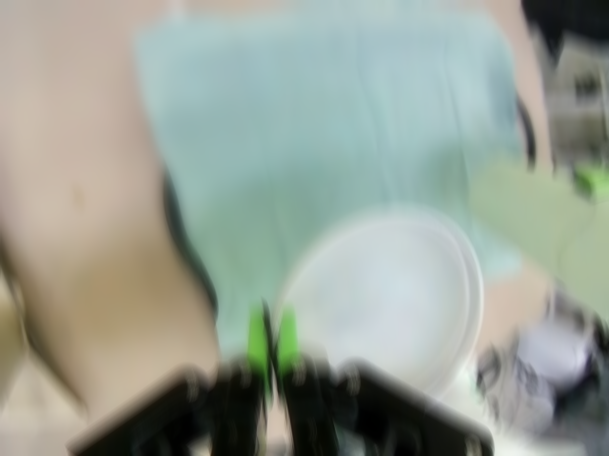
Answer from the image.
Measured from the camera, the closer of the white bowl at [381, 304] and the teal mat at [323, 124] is the white bowl.
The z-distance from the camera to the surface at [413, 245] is 18 cm.
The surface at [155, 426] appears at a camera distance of 8 cm.
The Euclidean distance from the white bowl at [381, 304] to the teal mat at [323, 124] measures 19 cm.
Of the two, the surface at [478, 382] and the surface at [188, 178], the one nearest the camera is the surface at [188, 178].
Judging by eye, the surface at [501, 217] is 25 cm from the camera.
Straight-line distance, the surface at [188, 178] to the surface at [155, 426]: 23 cm.
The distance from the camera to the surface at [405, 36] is 30 cm.
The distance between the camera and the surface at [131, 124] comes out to 27 cm.
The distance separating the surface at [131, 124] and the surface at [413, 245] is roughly 25 cm.
